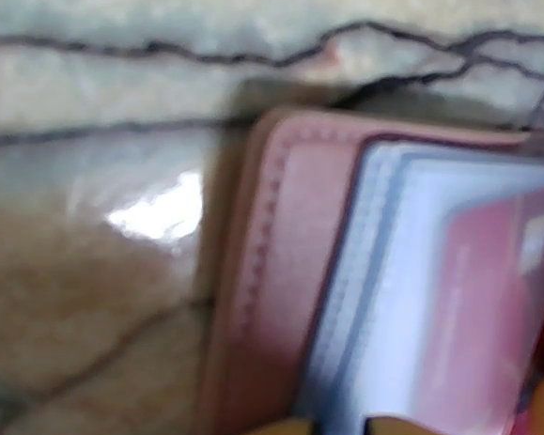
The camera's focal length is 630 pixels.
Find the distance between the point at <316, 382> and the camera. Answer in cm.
around 9.2 centimeters
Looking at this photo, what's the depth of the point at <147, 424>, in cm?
around 8.3 centimeters
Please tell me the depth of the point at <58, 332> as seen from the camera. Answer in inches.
around 2.8 inches
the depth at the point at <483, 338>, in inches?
around 4.5 inches
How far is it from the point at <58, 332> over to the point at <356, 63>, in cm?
around 5.5 centimeters
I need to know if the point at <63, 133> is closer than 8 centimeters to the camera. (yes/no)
yes
